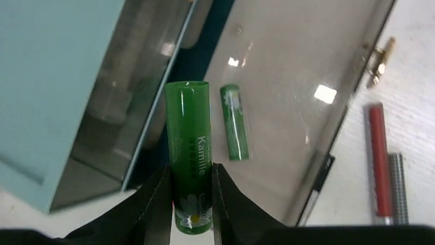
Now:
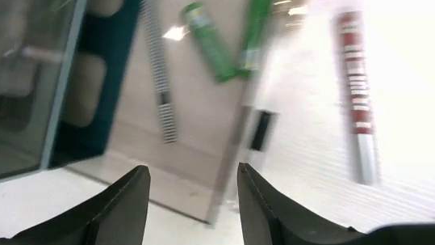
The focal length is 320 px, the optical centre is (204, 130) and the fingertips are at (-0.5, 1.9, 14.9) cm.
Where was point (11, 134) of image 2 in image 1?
[98, 156]
